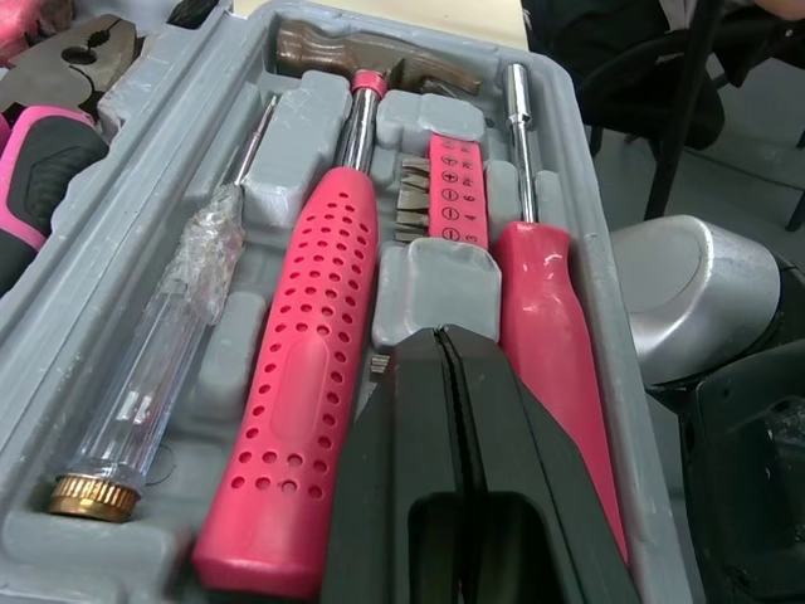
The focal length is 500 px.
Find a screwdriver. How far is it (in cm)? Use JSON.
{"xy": [544, 327], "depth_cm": 11.2}
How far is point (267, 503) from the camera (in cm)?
8.1
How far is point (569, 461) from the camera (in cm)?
6.3
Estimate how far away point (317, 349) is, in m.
0.100
